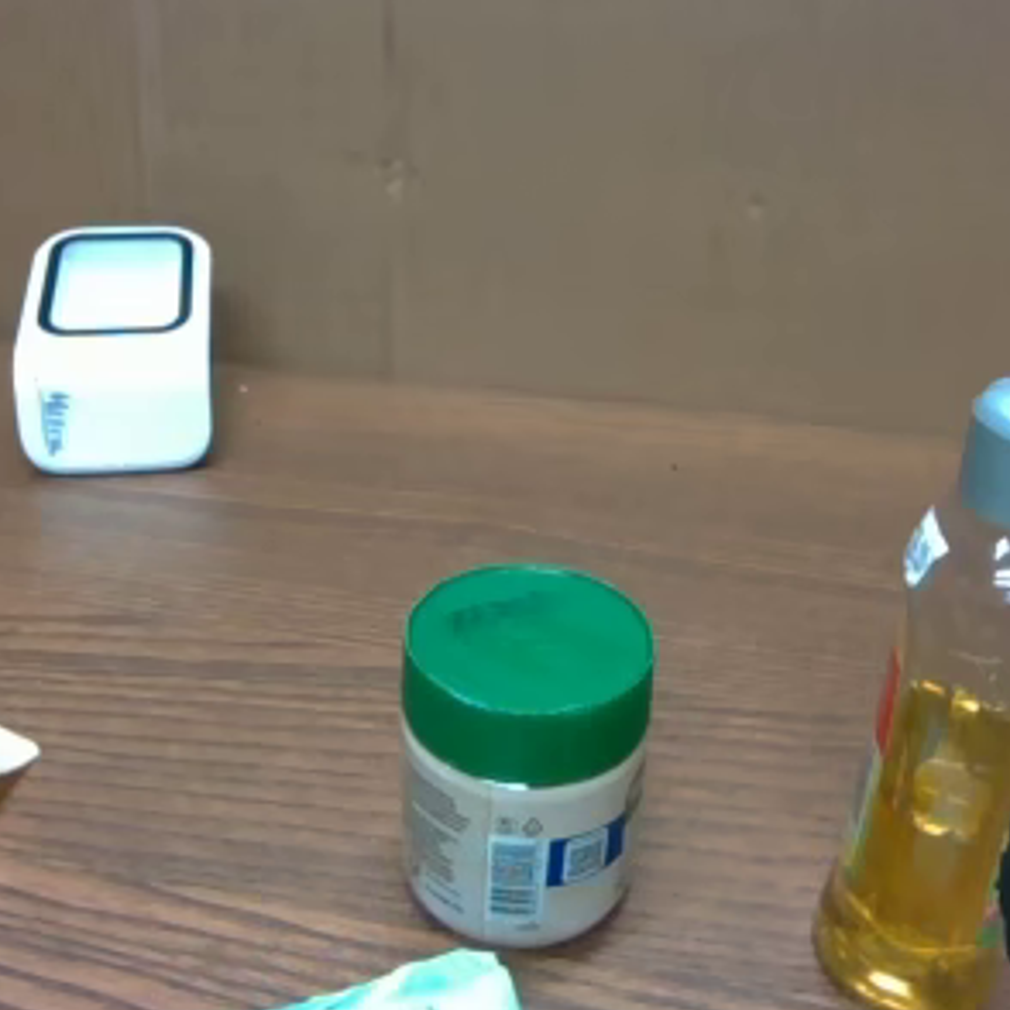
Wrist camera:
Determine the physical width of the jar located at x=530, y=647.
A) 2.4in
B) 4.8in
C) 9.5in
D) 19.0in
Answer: A
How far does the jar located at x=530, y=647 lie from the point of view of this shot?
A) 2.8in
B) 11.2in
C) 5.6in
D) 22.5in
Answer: B
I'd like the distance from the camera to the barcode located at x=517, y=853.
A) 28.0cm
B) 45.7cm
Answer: A
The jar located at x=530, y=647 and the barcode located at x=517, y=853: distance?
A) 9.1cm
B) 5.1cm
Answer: B
